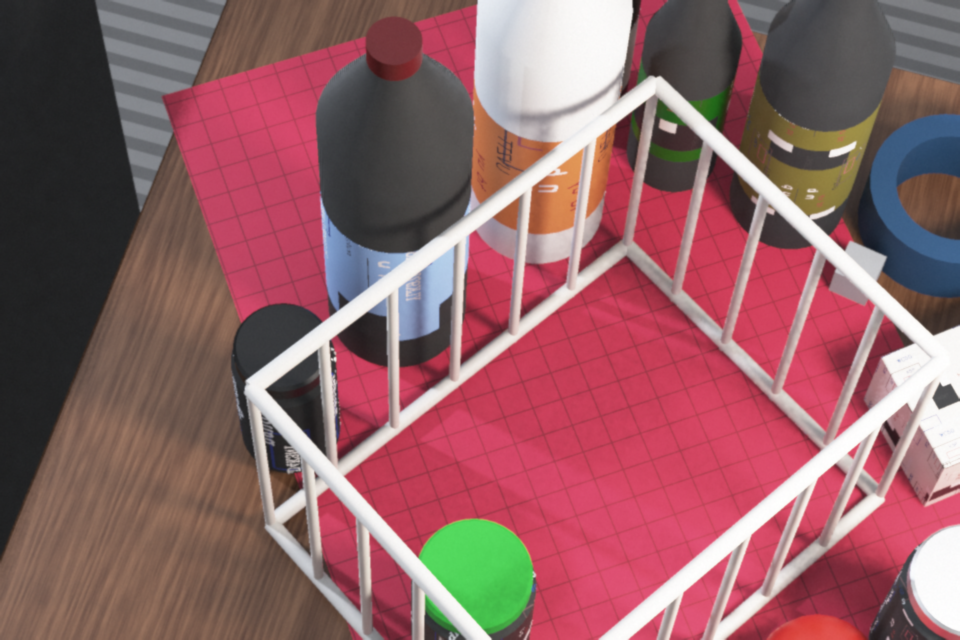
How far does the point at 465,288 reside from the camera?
1478 mm

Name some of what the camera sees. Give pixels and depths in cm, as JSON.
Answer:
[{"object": "cube", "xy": [867, 262], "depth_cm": 151.6}]

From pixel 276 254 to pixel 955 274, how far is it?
43.5 centimetres

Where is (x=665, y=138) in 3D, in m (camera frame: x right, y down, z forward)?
(0.118, -0.115, 1.506)

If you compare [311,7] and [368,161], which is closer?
[368,161]

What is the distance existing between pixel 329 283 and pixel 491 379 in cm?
12.4

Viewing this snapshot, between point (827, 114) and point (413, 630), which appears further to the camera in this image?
point (827, 114)

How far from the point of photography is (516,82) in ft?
4.43

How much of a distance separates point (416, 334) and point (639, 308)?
15.6 cm

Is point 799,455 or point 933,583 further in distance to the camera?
point 799,455

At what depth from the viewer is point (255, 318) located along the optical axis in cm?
137.7

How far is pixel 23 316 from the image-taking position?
1.90 metres

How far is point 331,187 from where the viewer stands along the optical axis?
133.0 centimetres

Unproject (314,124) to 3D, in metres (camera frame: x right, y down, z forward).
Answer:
(-0.110, -0.130, 1.580)

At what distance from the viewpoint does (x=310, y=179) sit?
1561 millimetres

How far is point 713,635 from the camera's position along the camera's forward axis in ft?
4.58

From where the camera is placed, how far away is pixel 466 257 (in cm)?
143.8

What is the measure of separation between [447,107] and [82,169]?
73.1 cm
